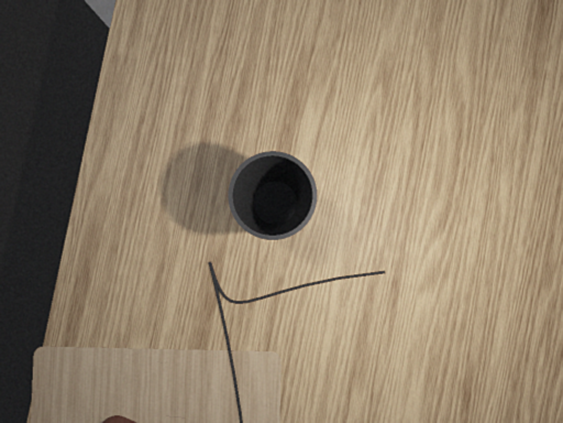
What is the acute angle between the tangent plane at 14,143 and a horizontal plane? 90°
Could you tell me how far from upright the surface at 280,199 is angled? 90°
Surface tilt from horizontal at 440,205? 0°
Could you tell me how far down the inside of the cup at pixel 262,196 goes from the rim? 137 mm
